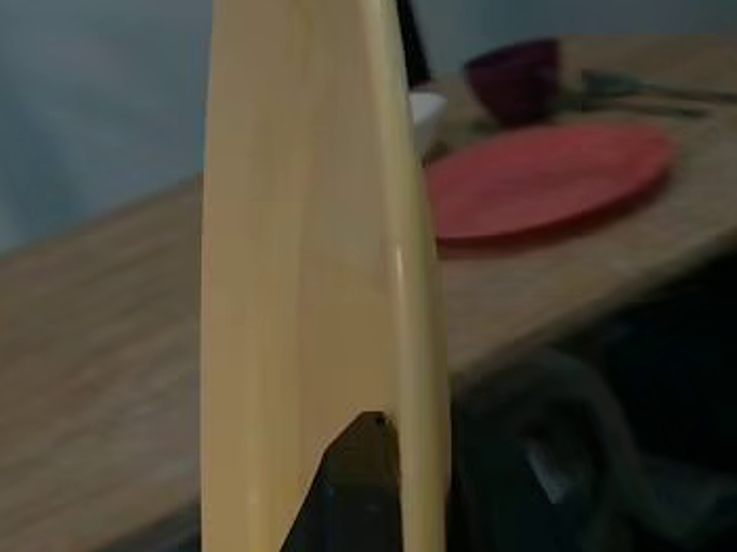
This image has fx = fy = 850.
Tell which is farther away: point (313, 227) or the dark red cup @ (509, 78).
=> The dark red cup @ (509, 78)
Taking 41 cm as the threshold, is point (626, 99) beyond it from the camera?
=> Yes
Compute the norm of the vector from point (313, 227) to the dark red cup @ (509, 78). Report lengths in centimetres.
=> 68.7 cm
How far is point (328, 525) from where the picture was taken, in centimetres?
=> 7.7 cm
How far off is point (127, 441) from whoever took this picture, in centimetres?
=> 43.9 cm
